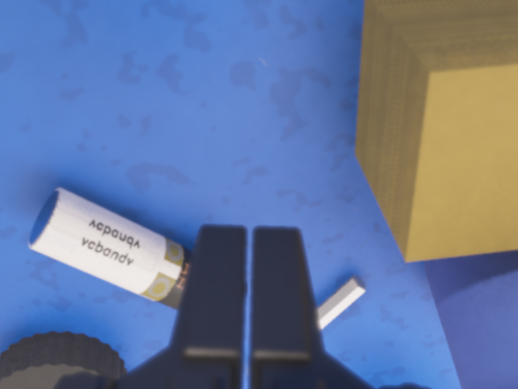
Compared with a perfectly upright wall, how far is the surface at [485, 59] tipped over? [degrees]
0
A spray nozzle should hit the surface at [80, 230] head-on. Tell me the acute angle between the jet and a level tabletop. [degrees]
48
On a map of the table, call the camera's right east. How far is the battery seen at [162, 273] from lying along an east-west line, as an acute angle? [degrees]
38
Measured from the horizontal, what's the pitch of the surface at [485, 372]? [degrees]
83
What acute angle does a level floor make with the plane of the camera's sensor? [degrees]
38
